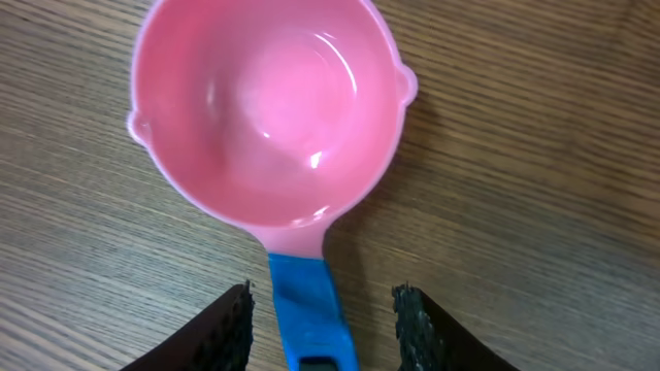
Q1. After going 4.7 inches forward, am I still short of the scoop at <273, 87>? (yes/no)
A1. No

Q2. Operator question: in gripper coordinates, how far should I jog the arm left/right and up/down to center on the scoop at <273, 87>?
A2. To line the gripper up with the scoop at <273, 87> in its own frame, it should move 20 millimetres to the left and 51 millimetres up.

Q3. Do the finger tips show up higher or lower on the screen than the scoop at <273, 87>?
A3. The finger tips are lower in the picture.

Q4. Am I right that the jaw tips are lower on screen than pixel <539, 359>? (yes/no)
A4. No.

